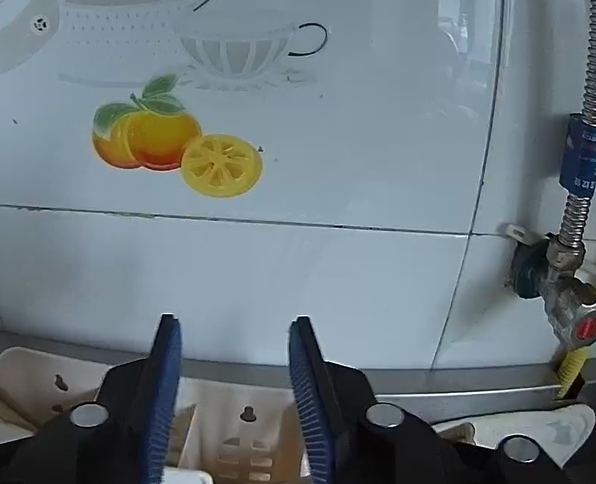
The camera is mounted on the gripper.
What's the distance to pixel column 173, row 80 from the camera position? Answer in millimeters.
234

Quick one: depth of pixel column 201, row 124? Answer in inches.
9.7

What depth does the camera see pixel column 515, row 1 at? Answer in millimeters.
217

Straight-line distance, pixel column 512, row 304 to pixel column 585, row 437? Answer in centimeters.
16.6

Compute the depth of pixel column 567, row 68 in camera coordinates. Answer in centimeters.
23.4

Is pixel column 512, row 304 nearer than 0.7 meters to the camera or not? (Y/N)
Y

